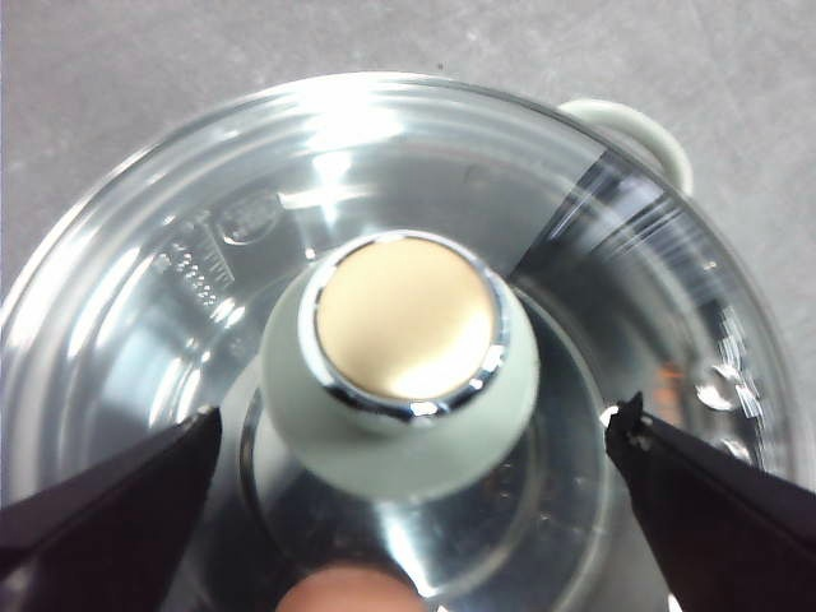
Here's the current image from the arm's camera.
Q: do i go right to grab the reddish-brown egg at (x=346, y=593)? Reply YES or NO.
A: NO
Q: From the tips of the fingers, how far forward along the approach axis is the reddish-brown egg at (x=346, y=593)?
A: 4 centimeters
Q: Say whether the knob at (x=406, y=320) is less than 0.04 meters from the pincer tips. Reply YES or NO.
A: YES
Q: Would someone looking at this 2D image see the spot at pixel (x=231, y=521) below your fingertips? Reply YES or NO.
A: YES
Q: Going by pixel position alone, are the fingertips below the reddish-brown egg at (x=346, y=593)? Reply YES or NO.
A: NO
